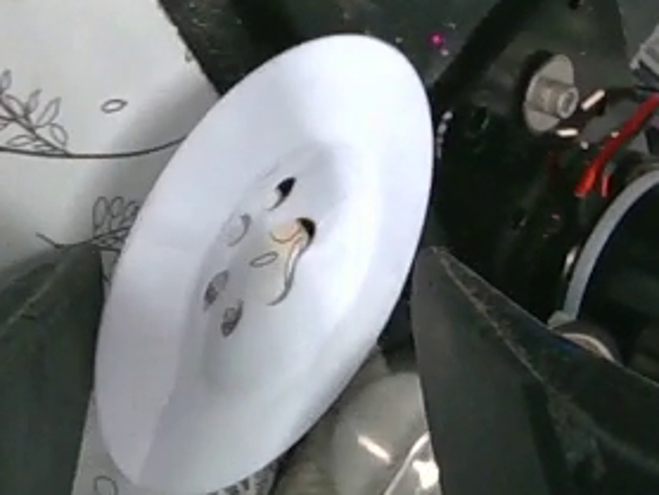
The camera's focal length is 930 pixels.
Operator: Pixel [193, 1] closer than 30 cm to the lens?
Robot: Yes.
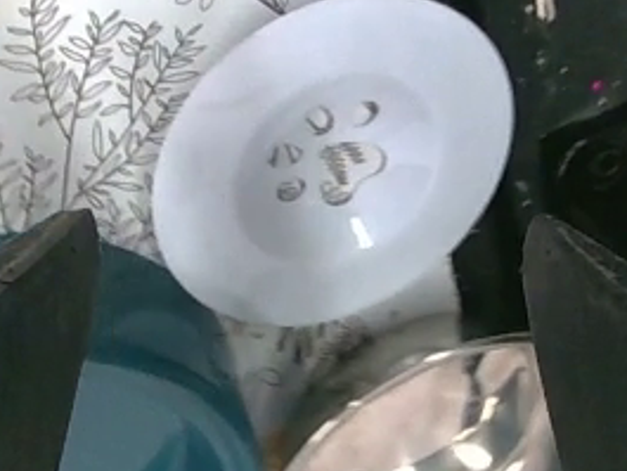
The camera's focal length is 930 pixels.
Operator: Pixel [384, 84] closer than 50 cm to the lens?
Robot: Yes.
